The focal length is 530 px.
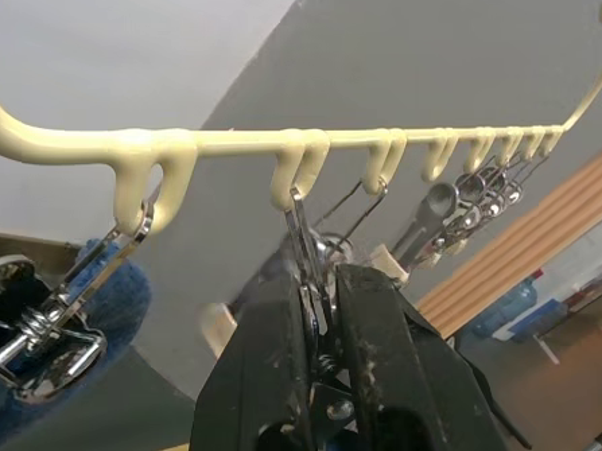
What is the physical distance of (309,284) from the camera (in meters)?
0.10

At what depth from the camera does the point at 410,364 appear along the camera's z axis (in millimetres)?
69

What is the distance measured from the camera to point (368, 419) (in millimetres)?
65

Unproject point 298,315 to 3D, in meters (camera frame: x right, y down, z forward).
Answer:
(0.000, 0.015, 0.085)

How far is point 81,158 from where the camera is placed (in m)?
0.09

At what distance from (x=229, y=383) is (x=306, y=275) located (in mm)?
36

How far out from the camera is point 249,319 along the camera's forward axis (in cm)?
8.3

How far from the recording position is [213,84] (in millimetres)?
926

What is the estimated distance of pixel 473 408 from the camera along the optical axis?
0.07 meters

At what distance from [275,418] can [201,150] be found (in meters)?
0.06

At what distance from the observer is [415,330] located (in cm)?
7.9

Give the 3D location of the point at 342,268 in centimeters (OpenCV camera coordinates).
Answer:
(0.7, 0.8, 9.5)

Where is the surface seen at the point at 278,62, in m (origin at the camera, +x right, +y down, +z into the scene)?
(-0.038, -0.263, 0.882)

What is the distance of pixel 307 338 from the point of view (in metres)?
0.09
